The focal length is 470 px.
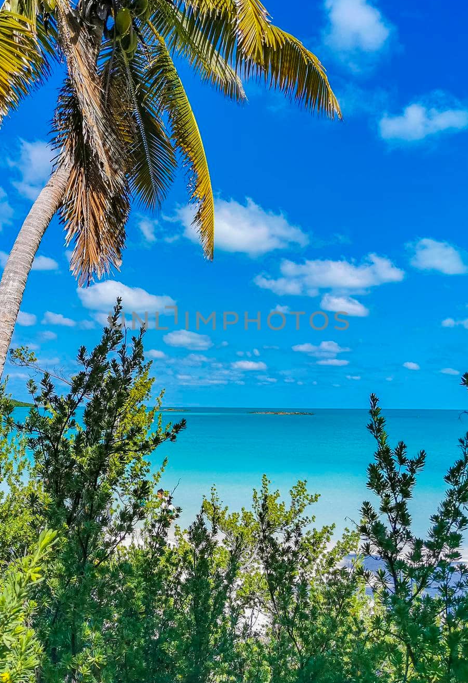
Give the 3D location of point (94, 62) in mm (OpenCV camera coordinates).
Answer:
(-1601, -3195, 5161)

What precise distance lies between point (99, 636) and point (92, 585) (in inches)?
22.6

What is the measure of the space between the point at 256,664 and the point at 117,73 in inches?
277

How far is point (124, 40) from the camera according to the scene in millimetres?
5994

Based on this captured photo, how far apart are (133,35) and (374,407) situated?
5917mm

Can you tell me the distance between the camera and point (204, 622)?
326 cm

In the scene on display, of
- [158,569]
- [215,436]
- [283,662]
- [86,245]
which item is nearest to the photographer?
[283,662]

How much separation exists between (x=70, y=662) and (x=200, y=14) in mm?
7239

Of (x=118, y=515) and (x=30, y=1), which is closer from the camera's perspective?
(x=118, y=515)

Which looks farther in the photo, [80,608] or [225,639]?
[225,639]

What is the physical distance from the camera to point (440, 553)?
2205 mm

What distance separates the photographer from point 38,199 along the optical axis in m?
5.11

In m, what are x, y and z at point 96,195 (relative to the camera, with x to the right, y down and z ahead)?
(-1.70, -1.81, 5.64)

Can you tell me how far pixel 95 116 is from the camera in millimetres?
4889

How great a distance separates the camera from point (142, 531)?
12.1ft

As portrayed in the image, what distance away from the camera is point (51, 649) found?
8.75 ft

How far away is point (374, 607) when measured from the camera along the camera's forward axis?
12.8 ft

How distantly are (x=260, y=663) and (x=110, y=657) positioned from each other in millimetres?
1103

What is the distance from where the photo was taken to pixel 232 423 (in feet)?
255

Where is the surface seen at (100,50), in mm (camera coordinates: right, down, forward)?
(-1685, -3670, 5679)

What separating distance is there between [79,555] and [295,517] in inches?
107

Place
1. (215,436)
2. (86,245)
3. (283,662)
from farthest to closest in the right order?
(215,436) > (86,245) > (283,662)

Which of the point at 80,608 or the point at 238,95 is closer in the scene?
the point at 80,608
